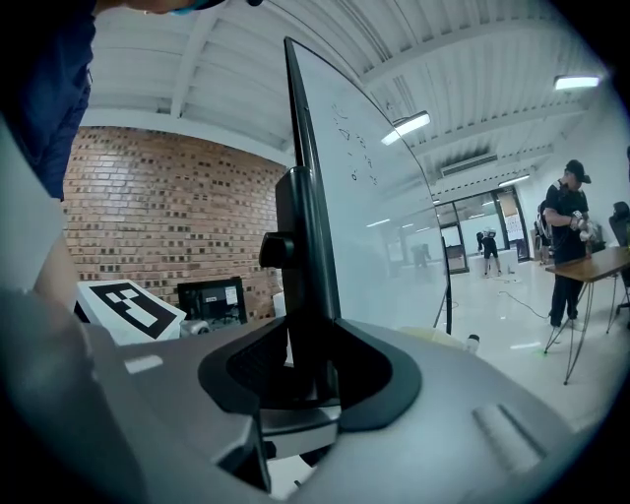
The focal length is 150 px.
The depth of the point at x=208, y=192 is 946 mm.
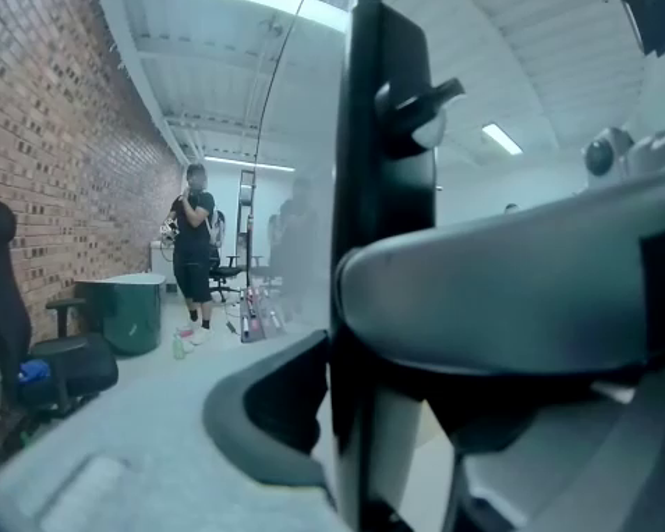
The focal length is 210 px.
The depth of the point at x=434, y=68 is 1210 mm.
